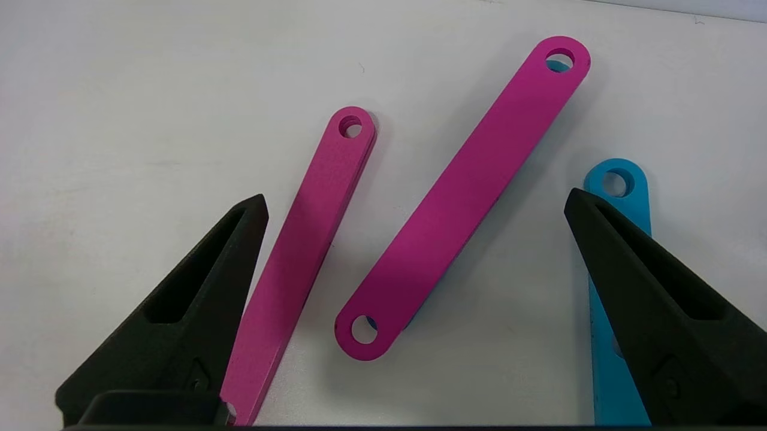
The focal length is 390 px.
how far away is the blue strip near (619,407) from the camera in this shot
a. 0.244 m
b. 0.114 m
b. 0.114 m
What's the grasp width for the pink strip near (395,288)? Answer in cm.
2.0 cm
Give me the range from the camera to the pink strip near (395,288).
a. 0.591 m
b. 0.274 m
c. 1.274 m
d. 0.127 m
d. 0.127 m
